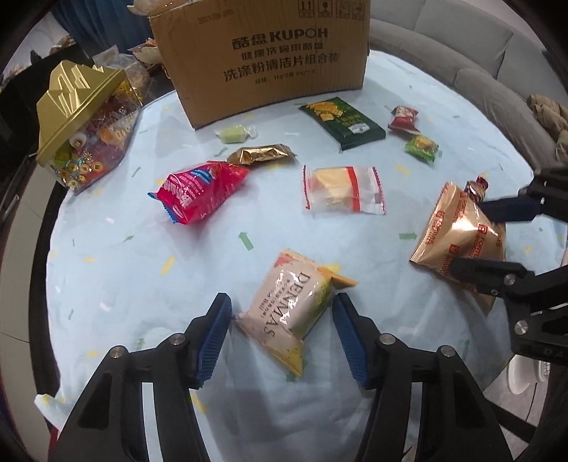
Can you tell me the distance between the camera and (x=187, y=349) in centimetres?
7.0

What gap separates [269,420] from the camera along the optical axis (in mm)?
93

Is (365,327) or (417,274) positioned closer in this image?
(365,327)

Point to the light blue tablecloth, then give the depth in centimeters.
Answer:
[141, 267], 14.5 centimeters

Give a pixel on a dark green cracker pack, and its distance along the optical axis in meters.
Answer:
(340, 123), 0.178 meters

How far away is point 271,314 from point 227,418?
0.248 feet

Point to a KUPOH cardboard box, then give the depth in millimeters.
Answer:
(262, 60), 166 millimeters

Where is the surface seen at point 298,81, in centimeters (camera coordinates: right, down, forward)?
(2.0, -18.3, 20.2)

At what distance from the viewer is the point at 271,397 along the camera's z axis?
0.327 ft

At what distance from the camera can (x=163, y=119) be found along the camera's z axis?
9.71 inches

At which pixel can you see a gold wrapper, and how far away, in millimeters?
[262,155], 164 millimeters

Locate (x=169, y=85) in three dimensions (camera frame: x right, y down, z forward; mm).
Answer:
(-238, -332, 332)

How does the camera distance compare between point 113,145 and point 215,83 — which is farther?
point 113,145

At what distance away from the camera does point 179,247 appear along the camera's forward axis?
0.149 m

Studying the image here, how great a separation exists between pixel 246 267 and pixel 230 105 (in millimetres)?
184

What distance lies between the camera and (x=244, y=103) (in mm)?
208

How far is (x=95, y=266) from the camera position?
0.150 m

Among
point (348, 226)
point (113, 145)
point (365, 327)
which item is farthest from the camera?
point (113, 145)

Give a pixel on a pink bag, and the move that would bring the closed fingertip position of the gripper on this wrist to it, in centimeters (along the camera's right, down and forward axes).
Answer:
(198, 192), offset (-5.5, -6.7, 0.5)

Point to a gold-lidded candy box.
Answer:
(85, 124)

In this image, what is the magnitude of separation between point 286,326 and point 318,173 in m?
0.110

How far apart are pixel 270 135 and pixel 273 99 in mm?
67

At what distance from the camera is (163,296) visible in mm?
133
